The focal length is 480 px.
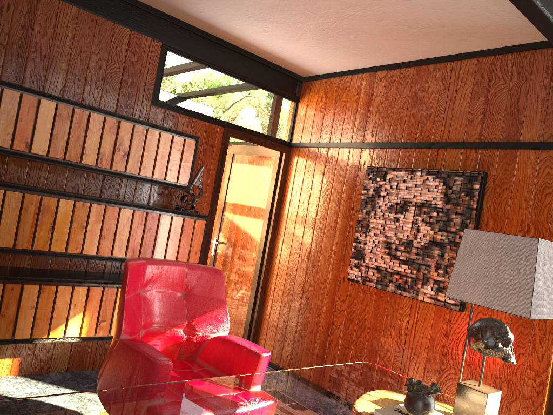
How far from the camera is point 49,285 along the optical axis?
2824mm

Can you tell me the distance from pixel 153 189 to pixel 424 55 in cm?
216

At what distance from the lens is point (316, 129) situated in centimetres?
415

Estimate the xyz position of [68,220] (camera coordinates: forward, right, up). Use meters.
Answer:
(2.85, -1.24, -0.08)

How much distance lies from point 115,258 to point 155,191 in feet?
2.15

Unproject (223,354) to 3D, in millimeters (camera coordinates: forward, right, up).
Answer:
(2353, -261, -723)

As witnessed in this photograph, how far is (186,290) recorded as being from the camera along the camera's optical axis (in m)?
2.55

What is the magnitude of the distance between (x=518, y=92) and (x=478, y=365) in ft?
5.43

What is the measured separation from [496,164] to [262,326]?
2.41 meters

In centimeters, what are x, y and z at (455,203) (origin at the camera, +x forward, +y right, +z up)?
(303, 113, 3)

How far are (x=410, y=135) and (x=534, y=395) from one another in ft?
5.91

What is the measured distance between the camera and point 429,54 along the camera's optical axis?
3.33 m

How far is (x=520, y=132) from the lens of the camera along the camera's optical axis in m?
2.85

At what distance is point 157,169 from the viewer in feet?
10.5

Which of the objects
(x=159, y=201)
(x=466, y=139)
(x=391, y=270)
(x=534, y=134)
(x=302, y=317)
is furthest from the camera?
(x=302, y=317)

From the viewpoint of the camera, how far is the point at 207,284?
8.34 ft

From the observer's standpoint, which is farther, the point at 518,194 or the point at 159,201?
the point at 159,201

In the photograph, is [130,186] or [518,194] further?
[130,186]

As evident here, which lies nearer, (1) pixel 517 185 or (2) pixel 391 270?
(1) pixel 517 185

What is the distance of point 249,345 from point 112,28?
2.30m

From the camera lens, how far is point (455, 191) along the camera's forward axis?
10.0ft

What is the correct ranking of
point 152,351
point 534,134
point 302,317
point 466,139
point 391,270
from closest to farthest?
1. point 152,351
2. point 534,134
3. point 466,139
4. point 391,270
5. point 302,317

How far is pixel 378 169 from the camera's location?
3.53 meters
